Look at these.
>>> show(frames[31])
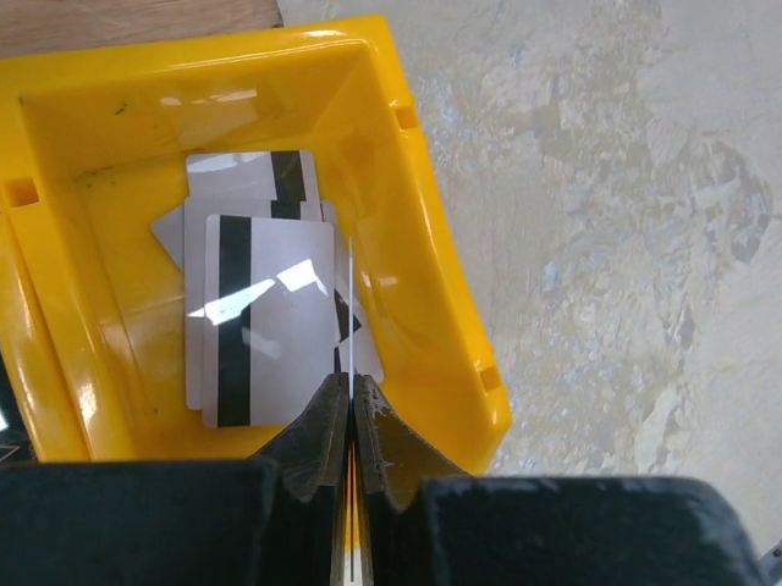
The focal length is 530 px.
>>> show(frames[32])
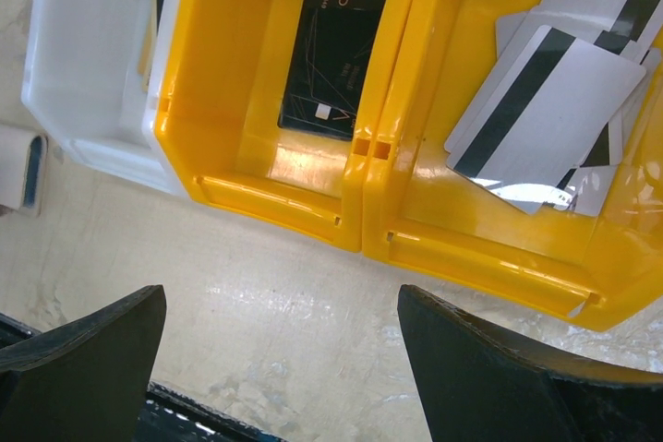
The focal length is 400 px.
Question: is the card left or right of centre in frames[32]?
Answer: Right.

